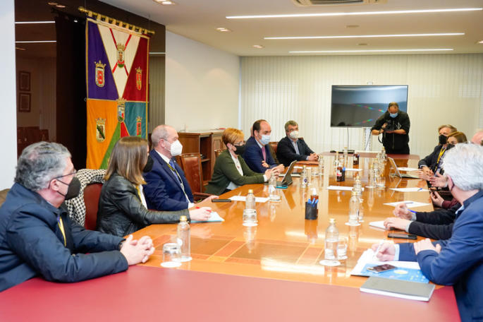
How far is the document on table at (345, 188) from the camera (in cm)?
468.0
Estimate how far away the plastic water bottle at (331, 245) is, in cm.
228.3
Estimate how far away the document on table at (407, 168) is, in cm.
643.4
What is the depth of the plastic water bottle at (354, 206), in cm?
305.5
